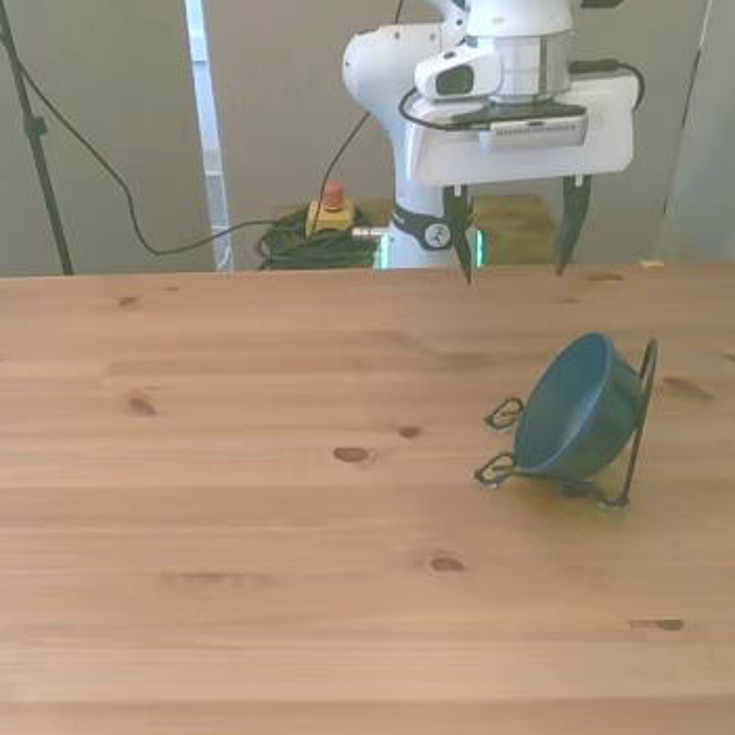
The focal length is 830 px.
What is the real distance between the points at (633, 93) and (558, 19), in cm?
10.6
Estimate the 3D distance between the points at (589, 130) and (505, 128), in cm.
7.1
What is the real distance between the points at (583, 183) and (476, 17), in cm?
17.6
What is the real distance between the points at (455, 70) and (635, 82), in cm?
16.0
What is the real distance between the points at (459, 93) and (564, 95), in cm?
9.2
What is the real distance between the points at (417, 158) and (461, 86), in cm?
7.1
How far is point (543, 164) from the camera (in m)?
0.72
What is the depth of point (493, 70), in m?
0.66
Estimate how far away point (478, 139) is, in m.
0.71
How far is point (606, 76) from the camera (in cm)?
70.0
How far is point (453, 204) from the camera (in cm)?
74.5
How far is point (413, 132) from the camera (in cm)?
70.4
